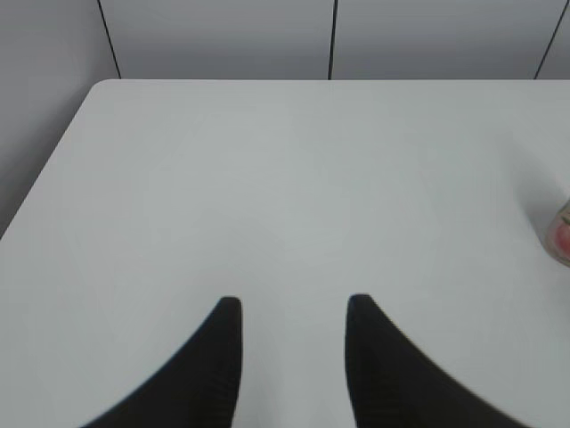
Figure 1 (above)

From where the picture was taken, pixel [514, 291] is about 16.5 inches away.
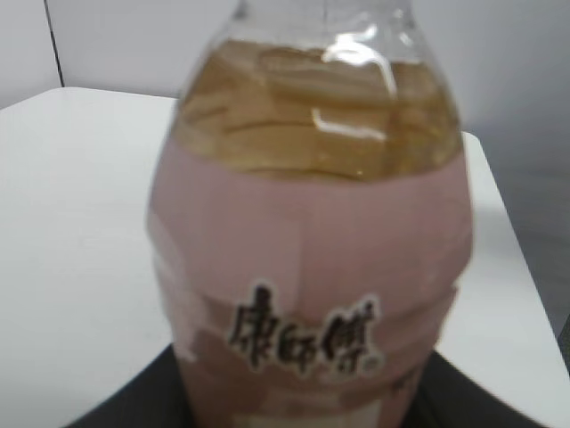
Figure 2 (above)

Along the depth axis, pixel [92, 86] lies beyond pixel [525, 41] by 6.1 inches.
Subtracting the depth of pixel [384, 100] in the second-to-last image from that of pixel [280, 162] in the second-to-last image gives -4.6 inches.
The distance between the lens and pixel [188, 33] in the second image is 20.5 inches.
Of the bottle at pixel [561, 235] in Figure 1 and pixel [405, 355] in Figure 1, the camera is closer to pixel [405, 355] in Figure 1.
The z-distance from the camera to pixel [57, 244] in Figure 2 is 11.5 inches.
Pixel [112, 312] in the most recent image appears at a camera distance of 9.5 inches.
